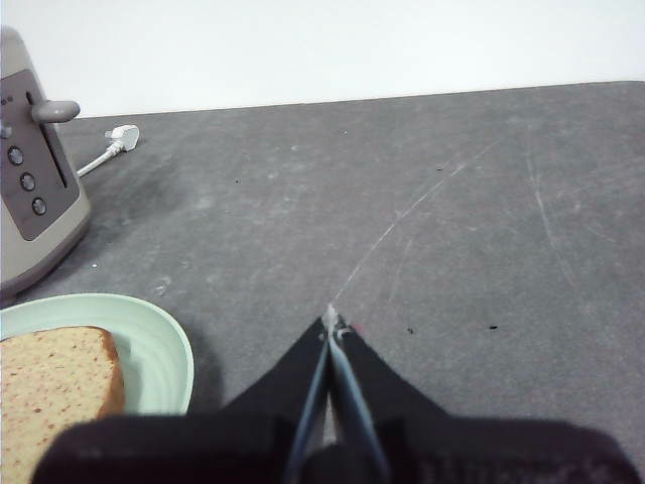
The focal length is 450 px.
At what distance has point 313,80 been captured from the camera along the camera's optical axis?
2.451 ft

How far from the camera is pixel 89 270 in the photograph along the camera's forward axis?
15.28 inches

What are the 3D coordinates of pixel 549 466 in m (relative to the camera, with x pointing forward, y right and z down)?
(0.053, 0.025, 0.026)

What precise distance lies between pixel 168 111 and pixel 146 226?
411 millimetres

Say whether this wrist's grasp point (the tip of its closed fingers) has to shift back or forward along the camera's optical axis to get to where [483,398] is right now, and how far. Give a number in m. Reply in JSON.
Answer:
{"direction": "forward", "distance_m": 0.117}

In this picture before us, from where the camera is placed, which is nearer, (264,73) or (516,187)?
(516,187)

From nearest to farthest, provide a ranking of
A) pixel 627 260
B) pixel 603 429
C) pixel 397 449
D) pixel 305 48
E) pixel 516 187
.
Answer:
pixel 397 449 → pixel 603 429 → pixel 627 260 → pixel 516 187 → pixel 305 48

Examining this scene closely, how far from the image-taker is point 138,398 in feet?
0.872

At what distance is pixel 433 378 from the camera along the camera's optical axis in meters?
0.265

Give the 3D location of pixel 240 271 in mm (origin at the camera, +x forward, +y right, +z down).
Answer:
(370, -74, 25)

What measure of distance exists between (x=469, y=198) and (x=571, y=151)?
164 mm

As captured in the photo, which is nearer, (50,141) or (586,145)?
(50,141)

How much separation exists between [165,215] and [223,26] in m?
0.393

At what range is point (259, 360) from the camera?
28.9cm

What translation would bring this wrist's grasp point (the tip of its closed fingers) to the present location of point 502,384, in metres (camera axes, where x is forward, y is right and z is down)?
(0.124, 0.097, 0.056)

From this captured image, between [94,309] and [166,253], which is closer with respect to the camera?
[94,309]

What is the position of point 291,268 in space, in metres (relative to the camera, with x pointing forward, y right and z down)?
(0.369, -0.032, 0.023)

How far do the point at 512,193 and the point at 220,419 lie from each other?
438mm

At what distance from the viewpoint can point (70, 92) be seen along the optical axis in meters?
0.781

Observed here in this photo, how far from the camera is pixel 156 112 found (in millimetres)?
788

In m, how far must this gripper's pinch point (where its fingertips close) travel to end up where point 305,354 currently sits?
0.032

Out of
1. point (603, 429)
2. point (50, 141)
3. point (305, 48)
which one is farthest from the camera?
point (305, 48)

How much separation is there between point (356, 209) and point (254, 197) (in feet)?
0.378

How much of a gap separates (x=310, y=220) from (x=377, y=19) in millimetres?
419

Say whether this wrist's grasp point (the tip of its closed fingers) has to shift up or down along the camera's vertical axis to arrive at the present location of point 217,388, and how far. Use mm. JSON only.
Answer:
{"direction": "down", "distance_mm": 63}

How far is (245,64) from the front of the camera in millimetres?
739

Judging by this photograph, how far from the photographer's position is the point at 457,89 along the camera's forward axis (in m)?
0.745
